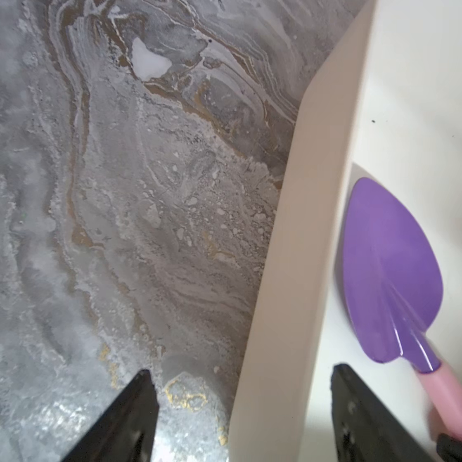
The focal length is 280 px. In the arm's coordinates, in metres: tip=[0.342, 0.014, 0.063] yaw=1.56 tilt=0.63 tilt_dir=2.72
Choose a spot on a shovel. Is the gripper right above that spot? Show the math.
Shovel: pixel (391, 267)
Where the gripper would land: (217, 334)
Error right in the picture ≈ 0.102 m
Error up in the picture ≈ 0.031 m
Picture right, in the arm's axes = (cos(yaw), sin(yaw)) = (cos(1.56), sin(1.56)) = (0.011, 1.000)
Picture up, in the arm's axes = (-sin(yaw), cos(yaw)) = (-1.000, 0.011)
Move = error right × picture right + error up × picture up = 0.102 × (0.011, 1.000) + 0.031 × (-1.000, 0.011) = (-0.030, 0.102) m
Target = tip + move = (0.342, 0.014) + (-0.030, 0.102) = (0.312, 0.116) m
Length of the move = √((-0.030)² + 0.102²) = 0.106 m
Lined up (within 0.02 m)? 0.106 ≥ 0.02, so no
